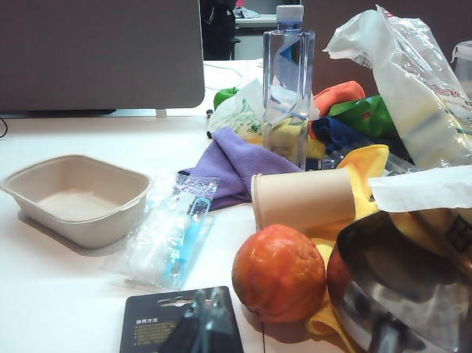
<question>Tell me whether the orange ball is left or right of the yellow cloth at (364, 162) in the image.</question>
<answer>left</answer>
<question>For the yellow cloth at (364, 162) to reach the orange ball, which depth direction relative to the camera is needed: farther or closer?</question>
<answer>closer</answer>
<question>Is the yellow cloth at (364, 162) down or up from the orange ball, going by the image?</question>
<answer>up</answer>
